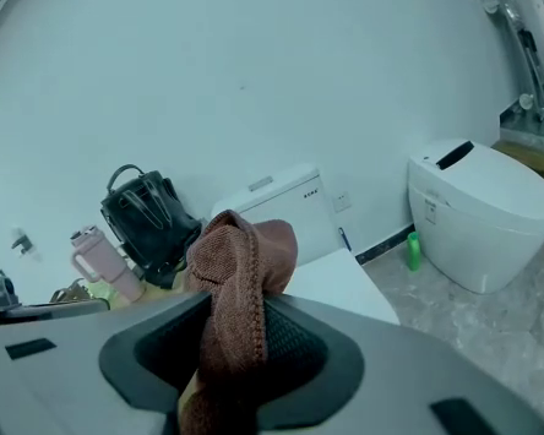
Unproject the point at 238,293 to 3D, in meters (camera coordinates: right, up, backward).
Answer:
(-0.016, -0.039, -0.090)

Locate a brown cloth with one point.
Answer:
[241, 255]

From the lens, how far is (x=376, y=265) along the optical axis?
99.3 cm

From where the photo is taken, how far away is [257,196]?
1.756 ft

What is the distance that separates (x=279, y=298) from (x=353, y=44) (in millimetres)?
939

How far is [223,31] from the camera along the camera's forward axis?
466 mm

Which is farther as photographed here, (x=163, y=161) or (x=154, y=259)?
(x=163, y=161)

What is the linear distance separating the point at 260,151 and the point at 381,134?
1.811 feet

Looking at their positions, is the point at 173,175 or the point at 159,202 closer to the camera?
the point at 159,202

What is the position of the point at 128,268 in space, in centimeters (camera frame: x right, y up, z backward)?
(-41.2, -16.3, -43.7)

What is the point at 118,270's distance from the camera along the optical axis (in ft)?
1.328

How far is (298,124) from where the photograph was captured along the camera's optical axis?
0.664m

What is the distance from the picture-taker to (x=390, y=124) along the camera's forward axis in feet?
2.392

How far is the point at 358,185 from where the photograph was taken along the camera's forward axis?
0.821 m

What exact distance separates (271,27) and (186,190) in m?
0.725

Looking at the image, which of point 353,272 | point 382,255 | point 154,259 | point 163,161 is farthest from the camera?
point 382,255

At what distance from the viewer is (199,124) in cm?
59.2

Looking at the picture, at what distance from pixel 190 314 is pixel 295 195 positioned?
0.498 metres
